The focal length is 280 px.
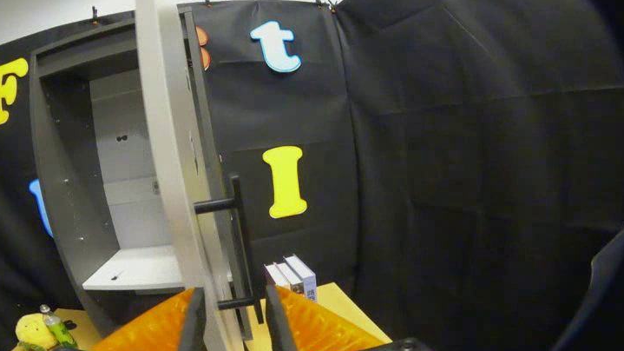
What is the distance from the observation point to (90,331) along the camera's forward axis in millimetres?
540

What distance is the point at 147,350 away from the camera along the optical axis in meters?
0.069

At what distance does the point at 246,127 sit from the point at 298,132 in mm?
196

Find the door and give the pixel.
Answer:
(170,131)

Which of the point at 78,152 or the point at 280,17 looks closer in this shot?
the point at 78,152

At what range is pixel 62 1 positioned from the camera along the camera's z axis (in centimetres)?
58.8

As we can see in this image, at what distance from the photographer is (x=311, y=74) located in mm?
1046

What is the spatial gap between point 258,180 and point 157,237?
0.411 meters

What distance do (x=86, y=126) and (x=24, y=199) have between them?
40.5 cm

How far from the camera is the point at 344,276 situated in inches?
45.89

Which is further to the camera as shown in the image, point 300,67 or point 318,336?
point 300,67

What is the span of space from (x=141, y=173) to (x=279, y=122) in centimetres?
51.8

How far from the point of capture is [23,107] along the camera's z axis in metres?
0.559

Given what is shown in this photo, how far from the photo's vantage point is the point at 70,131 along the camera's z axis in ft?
1.672

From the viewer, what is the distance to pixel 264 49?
37.65 inches

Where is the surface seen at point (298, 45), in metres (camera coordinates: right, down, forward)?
(-0.022, -0.579, 1.013)

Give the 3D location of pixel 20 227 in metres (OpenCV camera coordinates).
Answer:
(-0.947, 0.221, 0.558)

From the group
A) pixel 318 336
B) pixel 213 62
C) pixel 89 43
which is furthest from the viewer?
pixel 213 62
